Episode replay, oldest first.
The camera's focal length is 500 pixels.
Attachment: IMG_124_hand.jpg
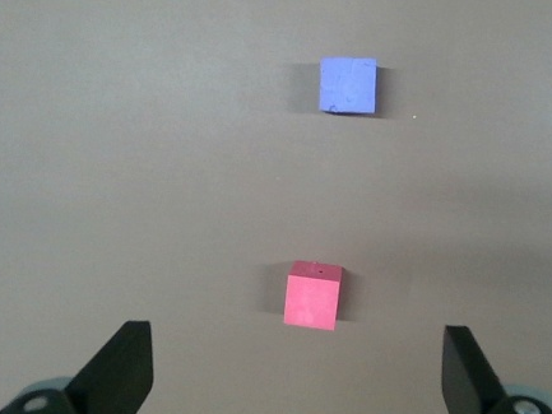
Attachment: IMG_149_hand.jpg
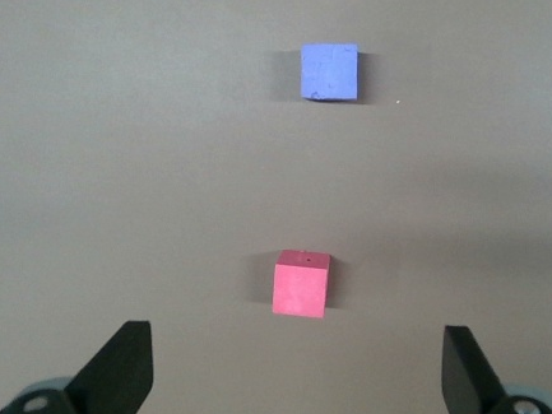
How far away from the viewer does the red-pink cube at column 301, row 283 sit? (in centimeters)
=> 56.7 centimeters, roughly.
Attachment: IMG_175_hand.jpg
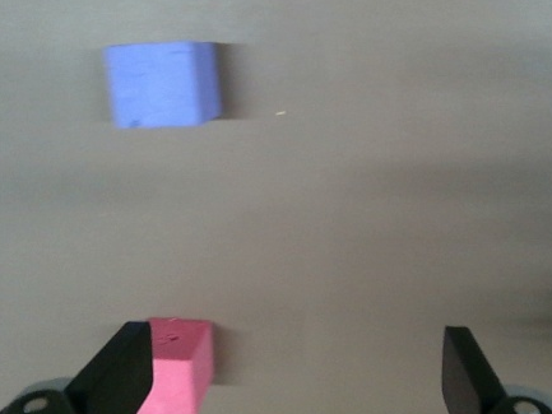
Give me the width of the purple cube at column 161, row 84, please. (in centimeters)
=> 8.2 centimeters wide.
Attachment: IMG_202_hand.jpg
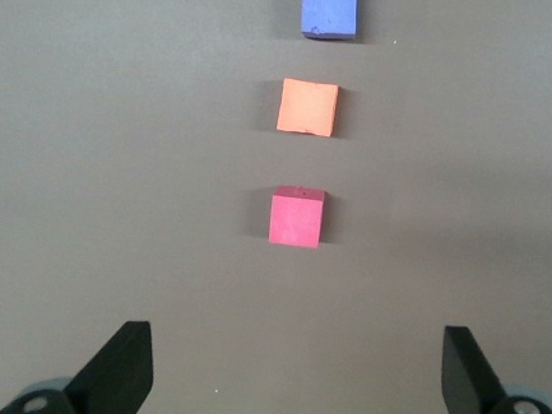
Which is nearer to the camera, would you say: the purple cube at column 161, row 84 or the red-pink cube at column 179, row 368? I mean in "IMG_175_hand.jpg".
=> The purple cube is closest.
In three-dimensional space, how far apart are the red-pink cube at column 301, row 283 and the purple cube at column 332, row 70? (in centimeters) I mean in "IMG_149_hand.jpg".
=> My estimate is 24.3 centimeters.
